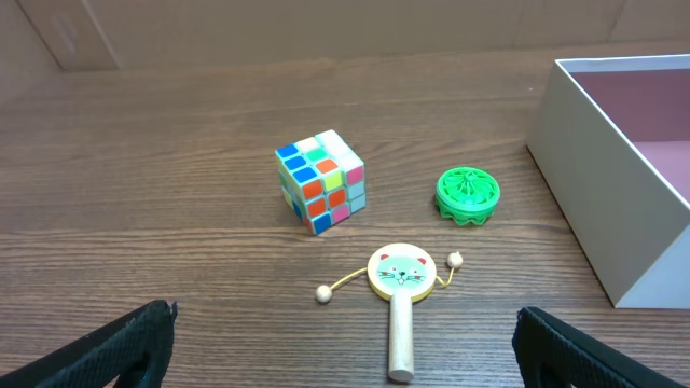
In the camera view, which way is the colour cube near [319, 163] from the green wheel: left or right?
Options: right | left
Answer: left
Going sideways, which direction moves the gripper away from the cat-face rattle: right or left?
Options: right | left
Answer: left
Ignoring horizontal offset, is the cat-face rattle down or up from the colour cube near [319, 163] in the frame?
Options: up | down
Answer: down
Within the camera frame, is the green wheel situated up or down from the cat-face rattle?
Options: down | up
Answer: up
